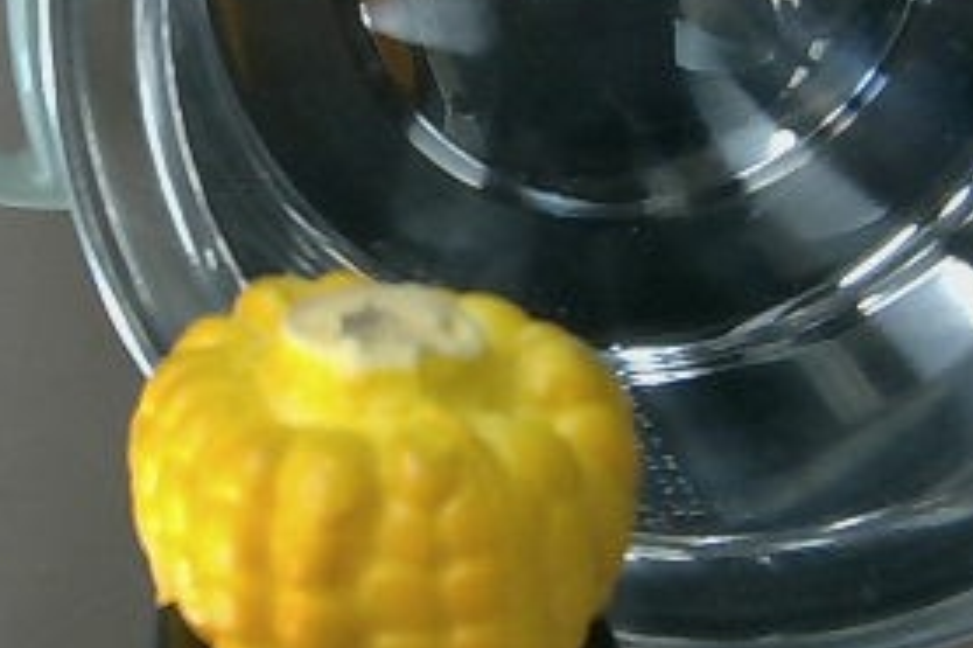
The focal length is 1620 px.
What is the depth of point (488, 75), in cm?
34.6
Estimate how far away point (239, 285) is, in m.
0.270
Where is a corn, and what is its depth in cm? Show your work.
Position in the image: (386, 474)
Endpoints: (183, 616), (593, 616)
Span in the image = 593 - 183 = 410 px
Physical span ~ 3.6 cm
Depth = focal length * physical span / span in the image = 1620 * 3.6 / 410 = 14.2 cm
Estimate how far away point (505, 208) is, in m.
0.350
